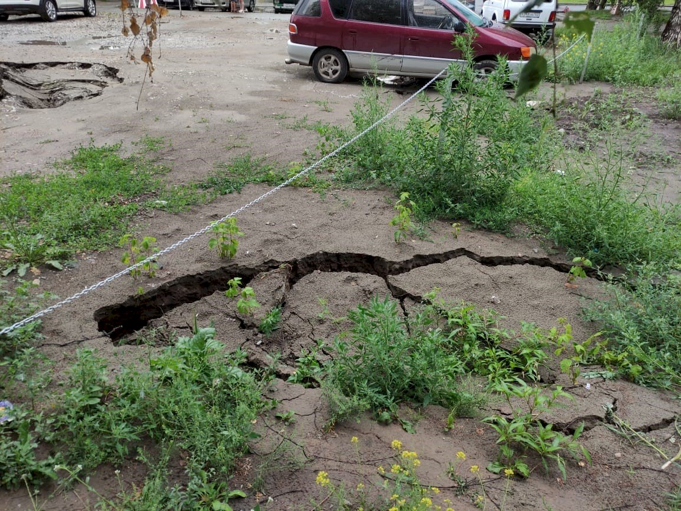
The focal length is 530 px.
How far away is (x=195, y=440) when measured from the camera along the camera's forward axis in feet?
9.17

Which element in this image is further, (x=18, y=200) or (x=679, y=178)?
(x=679, y=178)

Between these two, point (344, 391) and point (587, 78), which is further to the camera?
point (587, 78)

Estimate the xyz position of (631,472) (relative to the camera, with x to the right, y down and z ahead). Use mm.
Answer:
(1644, 1225, 3010)

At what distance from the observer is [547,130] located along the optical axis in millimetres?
7441

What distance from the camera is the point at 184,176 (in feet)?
20.5

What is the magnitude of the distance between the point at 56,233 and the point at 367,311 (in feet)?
10.1

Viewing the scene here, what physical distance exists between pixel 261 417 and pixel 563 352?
2301mm

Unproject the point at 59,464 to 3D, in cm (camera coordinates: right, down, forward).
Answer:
(-143, 106, 272)

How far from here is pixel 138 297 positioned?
4.20 m

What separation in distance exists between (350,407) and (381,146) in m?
4.12

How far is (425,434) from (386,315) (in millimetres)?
752

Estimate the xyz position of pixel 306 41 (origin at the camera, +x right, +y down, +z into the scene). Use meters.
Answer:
(-0.70, -4.37, 10.88)

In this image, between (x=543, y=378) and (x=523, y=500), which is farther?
(x=543, y=378)

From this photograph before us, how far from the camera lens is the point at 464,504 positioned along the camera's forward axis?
9.02 feet

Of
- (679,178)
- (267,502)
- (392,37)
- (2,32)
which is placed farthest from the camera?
(2,32)

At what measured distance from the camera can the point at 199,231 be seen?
5.02 metres

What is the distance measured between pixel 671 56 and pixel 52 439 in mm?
15629

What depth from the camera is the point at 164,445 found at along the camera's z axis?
2.87 meters

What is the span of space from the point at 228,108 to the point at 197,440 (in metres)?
7.02

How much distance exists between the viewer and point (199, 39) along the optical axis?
1539 centimetres

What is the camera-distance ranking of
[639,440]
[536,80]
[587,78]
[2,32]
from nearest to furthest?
1. [536,80]
2. [639,440]
3. [587,78]
4. [2,32]

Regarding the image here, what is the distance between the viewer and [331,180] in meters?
6.39
